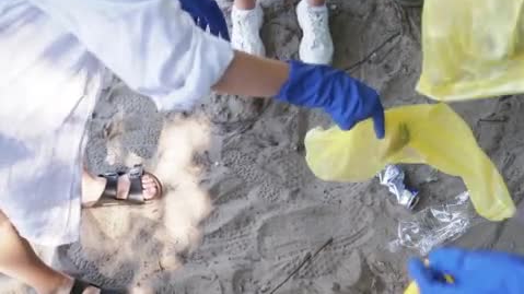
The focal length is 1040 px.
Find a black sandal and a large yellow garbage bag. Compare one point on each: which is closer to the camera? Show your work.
Black sandal: pixel (132, 188), depth ~ 281.9 cm
Large yellow garbage bag: pixel (415, 148), depth ~ 253.0 cm
Depths: 253.0 < 281.9
Closer: large yellow garbage bag
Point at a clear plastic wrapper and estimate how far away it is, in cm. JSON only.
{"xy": [437, 225], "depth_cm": 269.1}
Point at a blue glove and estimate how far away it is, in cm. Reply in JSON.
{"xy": [333, 95], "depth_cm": 225.4}
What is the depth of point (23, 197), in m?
2.34
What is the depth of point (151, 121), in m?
2.98
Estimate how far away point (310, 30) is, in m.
2.96
